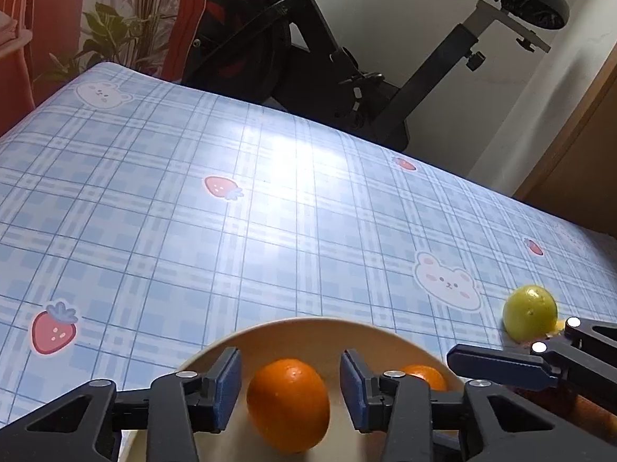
<question>In this image, is the orange narrower than 5.6 centimetres?</question>
<answer>yes</answer>
<question>Is the blue checked tablecloth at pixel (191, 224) nearer to the camera than the exercise bike, or the other way round? Use a full sentence.</question>
<answer>Looking at the exercise bike and the blue checked tablecloth, the camera sits closer to the blue checked tablecloth.</answer>
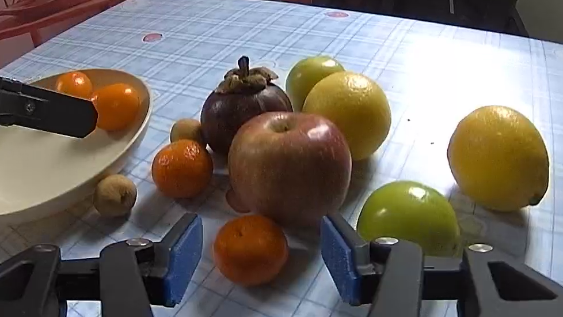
<question>In this image, is the mandarin narrower than 6.6 centimetres?</question>
<answer>yes</answer>
<question>Is the mandarin nearer to the camera than the red apple, or the other way round? Use a full sentence.</question>
<answer>Looking at the red apple and the mandarin, the camera sits closer to the red apple.</answer>
